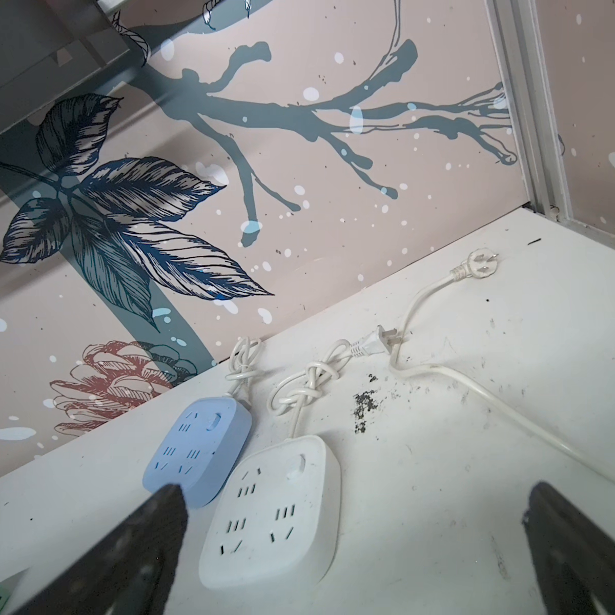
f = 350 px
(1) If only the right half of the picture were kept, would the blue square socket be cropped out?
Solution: Yes.
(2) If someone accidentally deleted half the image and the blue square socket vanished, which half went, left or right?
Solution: Left.
